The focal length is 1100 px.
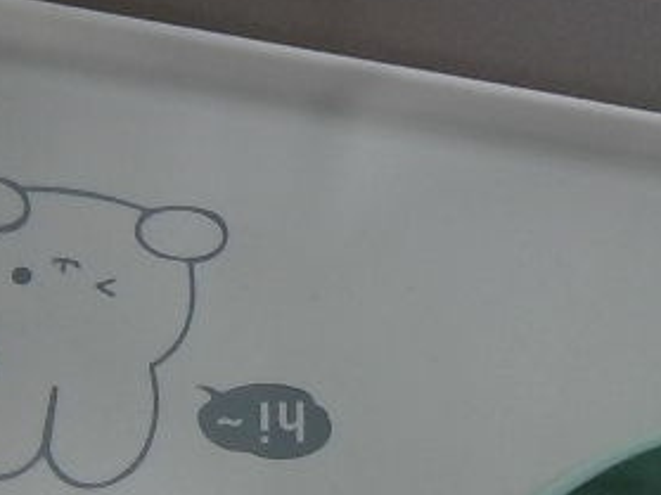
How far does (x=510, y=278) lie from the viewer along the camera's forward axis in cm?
24.5

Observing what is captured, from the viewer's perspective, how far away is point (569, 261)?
9.69 inches

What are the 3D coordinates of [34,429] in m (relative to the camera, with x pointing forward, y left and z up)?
(0.236, 0.062, -0.038)

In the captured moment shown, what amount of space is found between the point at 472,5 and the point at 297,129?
50 mm

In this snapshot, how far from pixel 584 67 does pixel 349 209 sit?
64 mm

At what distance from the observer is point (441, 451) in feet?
0.789

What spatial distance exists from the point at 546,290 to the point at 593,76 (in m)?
0.051

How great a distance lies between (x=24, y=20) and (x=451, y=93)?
0.301 feet

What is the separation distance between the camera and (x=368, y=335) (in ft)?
0.794

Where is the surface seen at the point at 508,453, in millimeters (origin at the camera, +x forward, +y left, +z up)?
(241, -39, -46)

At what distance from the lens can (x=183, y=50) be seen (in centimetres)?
24.4

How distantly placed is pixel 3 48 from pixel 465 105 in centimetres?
9.9

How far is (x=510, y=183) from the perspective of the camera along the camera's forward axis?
247 millimetres

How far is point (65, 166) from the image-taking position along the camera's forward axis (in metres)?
0.242

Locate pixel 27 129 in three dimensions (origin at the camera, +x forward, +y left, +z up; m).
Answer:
(0.243, 0.064, 0.025)

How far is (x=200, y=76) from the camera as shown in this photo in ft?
0.804

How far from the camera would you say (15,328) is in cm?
23.8

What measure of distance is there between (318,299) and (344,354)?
0.013 metres
